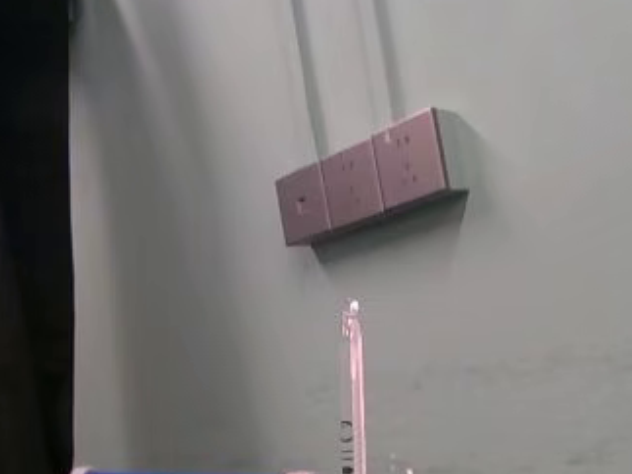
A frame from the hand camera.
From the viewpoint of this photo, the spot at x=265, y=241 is 1.06 m away.
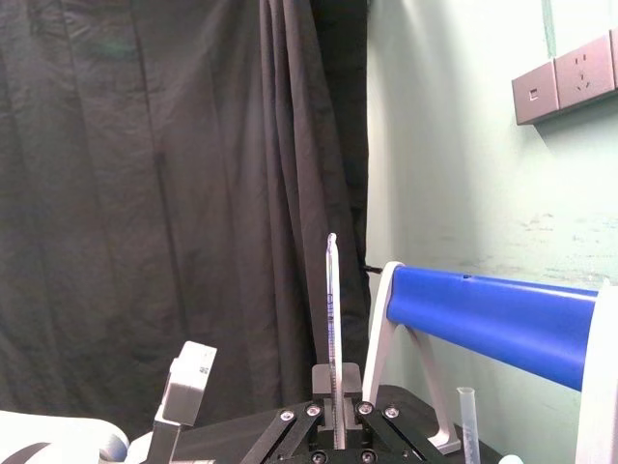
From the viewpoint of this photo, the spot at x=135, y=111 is 1.10 m away.
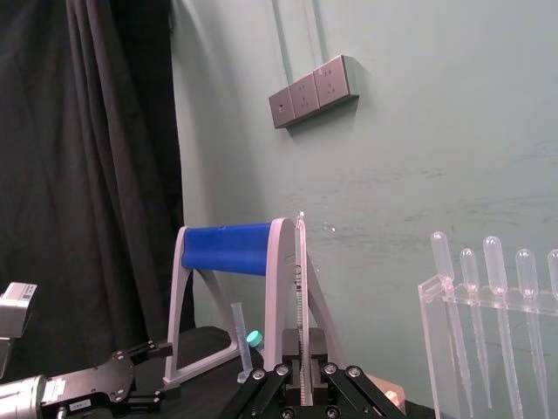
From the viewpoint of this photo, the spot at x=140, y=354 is 0.47 m away.
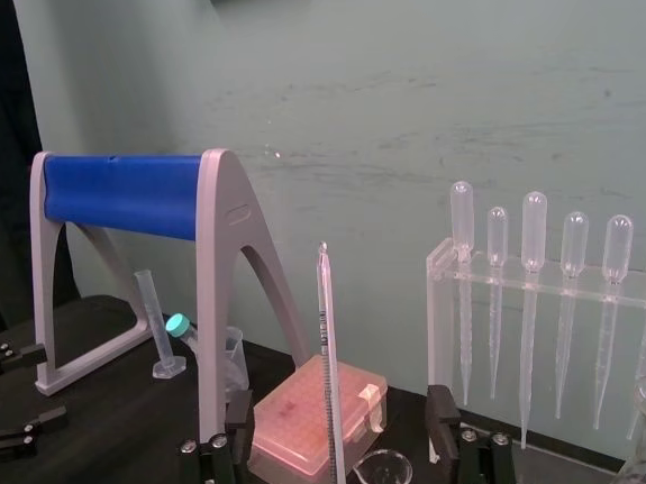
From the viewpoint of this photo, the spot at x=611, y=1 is 0.47 m away.
